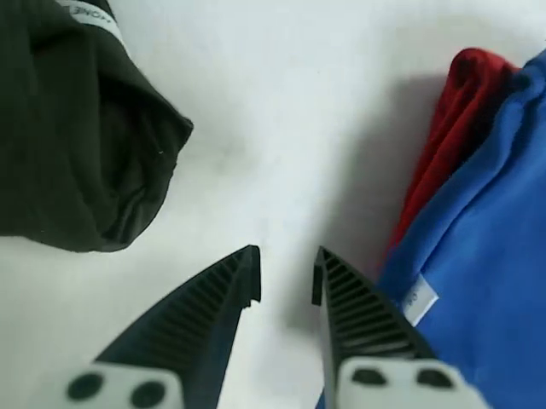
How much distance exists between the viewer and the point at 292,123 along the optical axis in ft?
0.549

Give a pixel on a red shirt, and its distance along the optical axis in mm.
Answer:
(444, 145), 147 mm

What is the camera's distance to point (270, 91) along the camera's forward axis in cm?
16.5

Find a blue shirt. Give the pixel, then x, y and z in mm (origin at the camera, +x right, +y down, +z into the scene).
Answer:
[486,239], at (71, 12, 133)

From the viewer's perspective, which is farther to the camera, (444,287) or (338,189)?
(338,189)

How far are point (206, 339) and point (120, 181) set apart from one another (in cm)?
9.5

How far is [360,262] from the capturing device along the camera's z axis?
17.6 centimetres

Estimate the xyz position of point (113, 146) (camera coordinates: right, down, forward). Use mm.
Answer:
(-68, -24, 158)

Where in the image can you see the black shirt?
(78, 145)

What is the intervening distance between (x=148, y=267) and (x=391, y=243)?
0.109 m

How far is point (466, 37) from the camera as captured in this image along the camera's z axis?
0.168 metres

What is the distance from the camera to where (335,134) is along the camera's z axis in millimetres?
169

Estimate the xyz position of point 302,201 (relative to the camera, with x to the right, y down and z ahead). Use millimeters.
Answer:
(9, -1, 172)

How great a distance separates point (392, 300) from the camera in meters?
0.137

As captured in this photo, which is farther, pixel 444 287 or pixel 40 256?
pixel 40 256

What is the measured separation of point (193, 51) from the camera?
0.161 meters

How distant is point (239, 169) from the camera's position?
168 millimetres

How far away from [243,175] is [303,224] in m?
0.035

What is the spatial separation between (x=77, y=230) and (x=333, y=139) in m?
0.109
